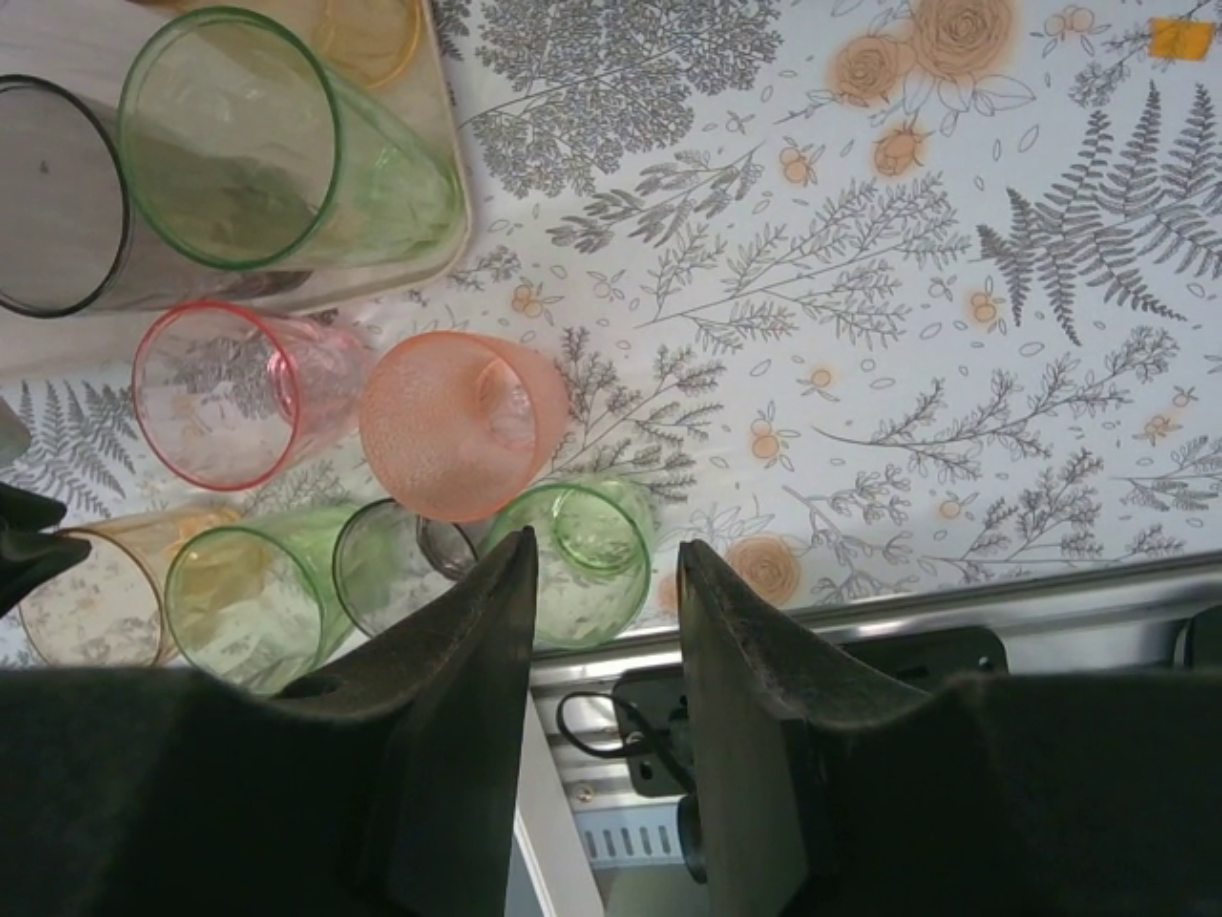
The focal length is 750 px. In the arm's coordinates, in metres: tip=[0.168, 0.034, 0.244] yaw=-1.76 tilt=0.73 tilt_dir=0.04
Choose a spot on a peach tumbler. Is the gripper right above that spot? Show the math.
Peach tumbler: pixel (464, 411)
Where the gripper would land: (707, 418)
Offset right in the image: about -0.126 m
Offset up in the image: about 0.001 m
Image right, in the arm's axes = (cos(yaw), sin(yaw)) = (cos(-1.76), sin(-1.76)) = (-0.188, -0.982)
Image up, in the arm's axes = (-sin(yaw), cos(yaw)) = (0.982, -0.188)
Move = offset right * image right + offset up * image up = -0.126 * (-0.188, -0.982) + 0.001 * (0.982, -0.188) = (0.025, 0.124) m
New position = tip + move = (0.168, 0.034) + (0.025, 0.124) = (0.193, 0.158) m
Length of the move = sqrt(0.025^2 + 0.124^2) = 0.126 m
Lined up (within 0.02 m)? 0.126 >= 0.02, so no
